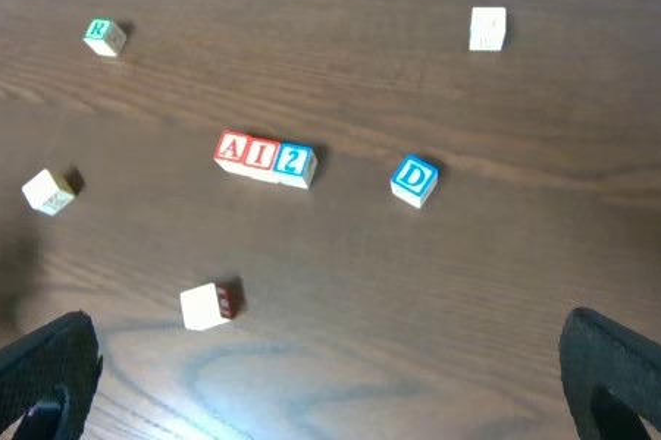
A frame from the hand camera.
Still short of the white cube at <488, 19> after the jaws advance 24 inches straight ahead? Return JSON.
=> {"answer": false}
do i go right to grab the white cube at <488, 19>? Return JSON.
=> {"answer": true}
